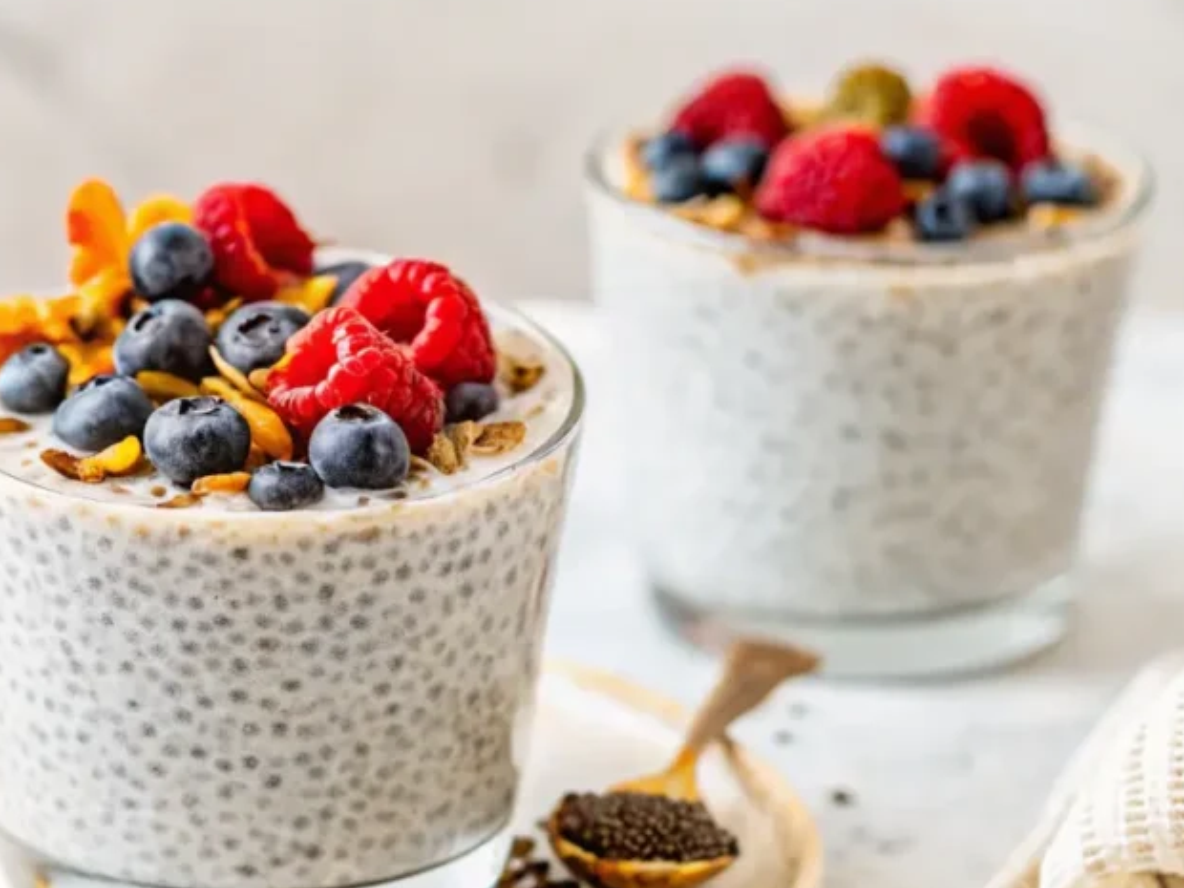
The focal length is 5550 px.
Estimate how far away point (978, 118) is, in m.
0.868
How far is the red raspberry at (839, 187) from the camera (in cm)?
84.6
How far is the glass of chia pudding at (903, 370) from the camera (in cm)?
86.4
